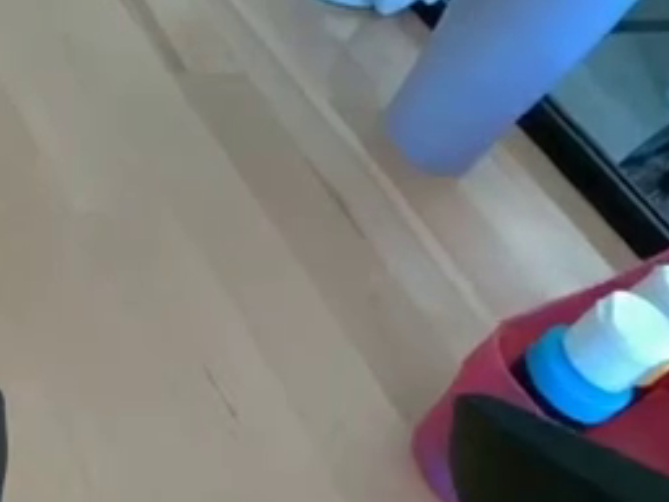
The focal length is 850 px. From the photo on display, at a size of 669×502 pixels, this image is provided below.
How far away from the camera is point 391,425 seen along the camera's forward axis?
1.153 ft

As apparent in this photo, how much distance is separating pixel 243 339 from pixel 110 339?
0.06 metres

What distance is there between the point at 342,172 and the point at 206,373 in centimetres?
16.7

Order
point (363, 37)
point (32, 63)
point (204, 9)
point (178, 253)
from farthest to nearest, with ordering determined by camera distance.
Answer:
point (363, 37) → point (204, 9) → point (32, 63) → point (178, 253)

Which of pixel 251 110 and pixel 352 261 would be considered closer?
pixel 352 261

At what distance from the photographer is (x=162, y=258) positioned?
34.7cm

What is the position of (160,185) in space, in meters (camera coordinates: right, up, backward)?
(-0.079, 0.029, -0.376)

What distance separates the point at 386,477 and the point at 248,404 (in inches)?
2.37

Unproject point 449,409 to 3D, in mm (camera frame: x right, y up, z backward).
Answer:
(41, -60, -329)

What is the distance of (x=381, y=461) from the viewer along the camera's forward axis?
336 mm

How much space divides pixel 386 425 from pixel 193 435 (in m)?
0.09

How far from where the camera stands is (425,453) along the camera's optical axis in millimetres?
339

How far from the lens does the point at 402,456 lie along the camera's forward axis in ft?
1.12

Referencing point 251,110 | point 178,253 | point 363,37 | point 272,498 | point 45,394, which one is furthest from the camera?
point 363,37

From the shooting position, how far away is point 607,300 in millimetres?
295

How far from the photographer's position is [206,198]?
386 mm

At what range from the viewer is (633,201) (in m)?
0.54

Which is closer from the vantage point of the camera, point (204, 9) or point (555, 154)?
point (204, 9)

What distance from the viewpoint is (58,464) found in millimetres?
263

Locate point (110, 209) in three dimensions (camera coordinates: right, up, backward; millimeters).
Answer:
(-95, 18, -350)

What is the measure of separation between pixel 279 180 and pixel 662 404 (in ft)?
0.71

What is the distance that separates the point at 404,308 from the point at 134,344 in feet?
0.47

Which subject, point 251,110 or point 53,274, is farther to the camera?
point 251,110
